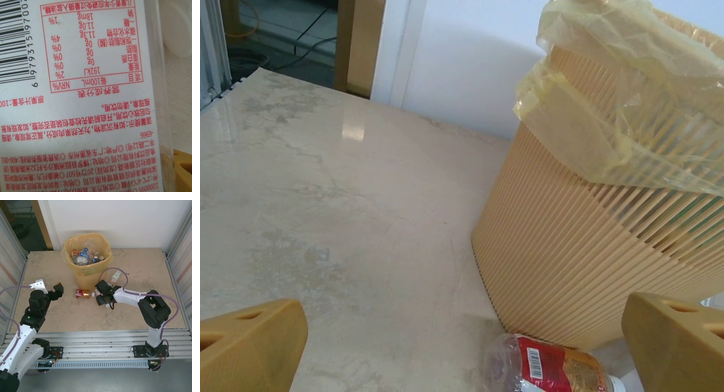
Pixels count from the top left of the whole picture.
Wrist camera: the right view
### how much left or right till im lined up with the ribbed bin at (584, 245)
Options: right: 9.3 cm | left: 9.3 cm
right: 9.3 cm

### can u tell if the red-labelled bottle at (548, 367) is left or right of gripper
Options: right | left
right

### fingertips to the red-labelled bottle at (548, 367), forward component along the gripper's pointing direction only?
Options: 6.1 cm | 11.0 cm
11.0 cm

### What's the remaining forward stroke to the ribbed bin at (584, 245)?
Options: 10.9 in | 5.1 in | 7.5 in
5.1 in

